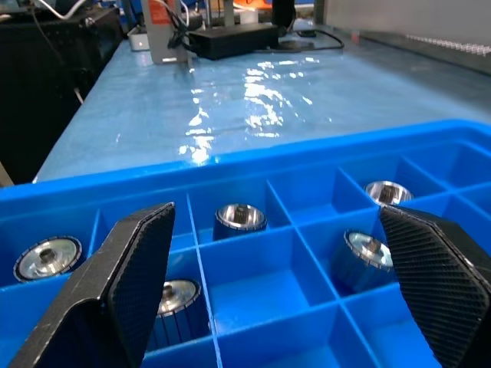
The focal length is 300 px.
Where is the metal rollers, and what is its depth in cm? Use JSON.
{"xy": [238, 217], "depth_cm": 18.7}
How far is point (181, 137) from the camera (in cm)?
36.6
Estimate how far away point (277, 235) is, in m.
0.169
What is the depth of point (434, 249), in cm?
7.4
